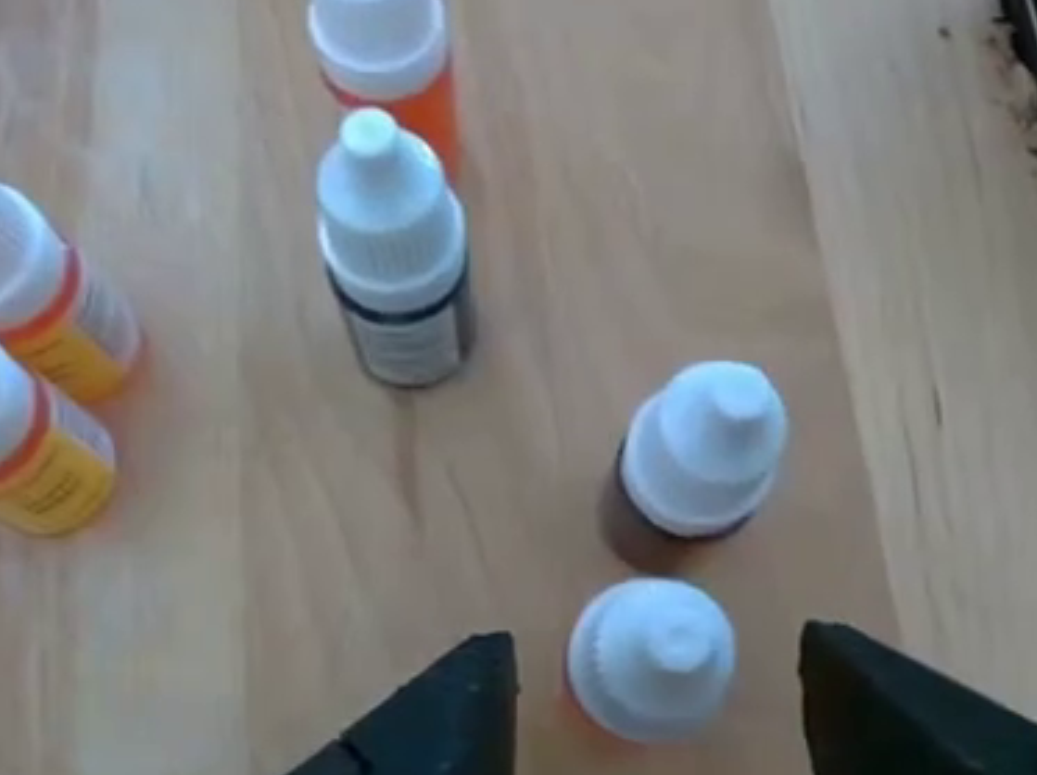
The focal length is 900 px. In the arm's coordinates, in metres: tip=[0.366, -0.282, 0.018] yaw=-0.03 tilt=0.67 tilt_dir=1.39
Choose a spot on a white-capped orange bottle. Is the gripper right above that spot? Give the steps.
White-capped orange bottle: at (649, 659)
Going straight down, the gripper lands at: (650, 652)
Offset right in the picture ≈ 0.000 m
Offset up in the picture ≈ -0.001 m
Picture right, in the arm's axes = (cos(yaw), sin(yaw)) = (cos(-0.03), sin(-0.03)) = (1.000, -0.030)
Picture up, in the arm's axes = (-sin(yaw), cos(yaw)) = (0.030, 1.000)
Move = offset right × picture right + offset up × picture up = 0.000 × (1.000, -0.030) + (-0.001) × (0.030, 1.000) = (0.000, -0.001) m
Goal = tip + move = (0.366, -0.282) + (0.000, -0.001) = (0.366, -0.283) m
Distance to move = √(0.000² + (-0.001)²) = 0.001 m
Lined up (within 0.02 m)? 0.001 < 0.02, so yes
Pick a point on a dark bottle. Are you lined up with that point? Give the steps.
Dark bottle: at (699, 454)
Going straight down, the gripper lands at: (650, 652)
Offset right in the picture ≈ 0.001 m
Offset up in the picture ≈ 0.018 m
Picture right, in the arm's axes = (cos(yaw), sin(yaw)) = (cos(-0.03), sin(-0.03)) = (1.000, -0.030)
Picture up, in the arm's axes = (-sin(yaw), cos(yaw)) = (0.030, 1.000)
Move = offset right × picture right + offset up × picture up = 0.001 × (1.000, -0.030) + 0.018 × (0.030, 1.000) = (0.002, 0.018) m
Goal = tip + move = (0.366, -0.282) + (0.002, 0.018) = (0.368, -0.264) m
Distance to move = √(0.002² + 0.018²) = 0.018 m
Lined up (within 0.02 m)? 0.018 < 0.02, so yes
